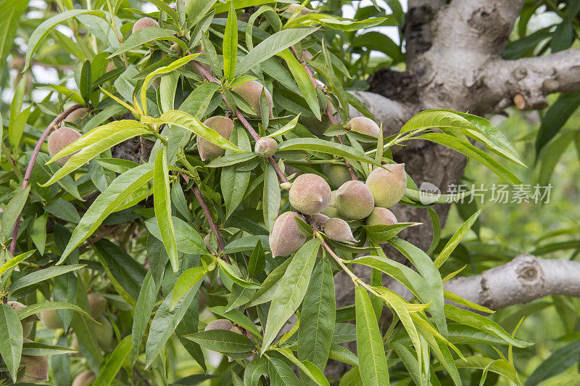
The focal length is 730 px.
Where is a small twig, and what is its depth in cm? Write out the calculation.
Pixel: (33, 161)
Edges: (10, 252), (71, 106)
Apparent size = √((71 - 10)² + (252 - 106)²) = 158 px
Real size ≈ 16.8 cm
Depth = focal length × real size / apparent size = 730 × 16.8 / 158 = 77.6 cm
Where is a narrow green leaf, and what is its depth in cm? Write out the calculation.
Pixel: (164, 207)
Edges: (157, 152), (173, 270)
Apparent size = √((173 - 157)² + (270 - 152)²) = 119 px
Real size ≈ 9.1 cm
Depth = focal length × real size / apparent size = 730 × 9.1 / 119 = 55.8 cm
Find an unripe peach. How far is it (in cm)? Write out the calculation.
Pixel: (286, 235)
Edges: (280, 255), (291, 212)
Apparent size = √((291 - 280)² + (255 - 212)²) = 44 px
Real size ≈ 3.7 cm
Depth = focal length × real size / apparent size = 730 × 3.7 / 44 = 61.4 cm
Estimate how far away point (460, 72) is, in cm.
108.5
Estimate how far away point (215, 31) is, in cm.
70.4
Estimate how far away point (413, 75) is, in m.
1.109
